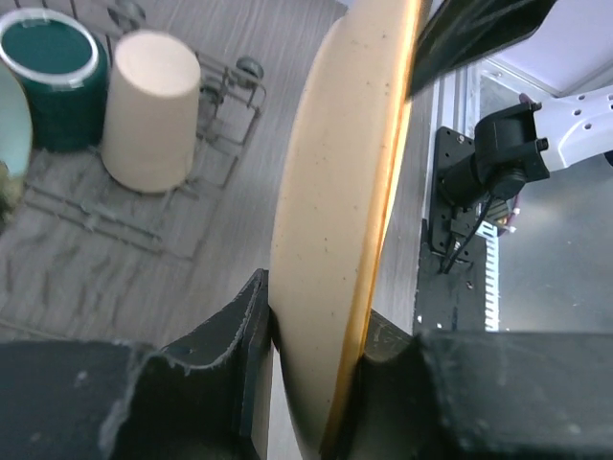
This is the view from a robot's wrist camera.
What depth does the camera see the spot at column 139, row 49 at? The camera is 27.4 centimetres from the spot at column 139, row 49.
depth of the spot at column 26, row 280 I'd estimate 32.0 centimetres.
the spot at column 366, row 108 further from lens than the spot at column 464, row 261 Nope.
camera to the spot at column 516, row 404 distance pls That's 3.1 centimetres.
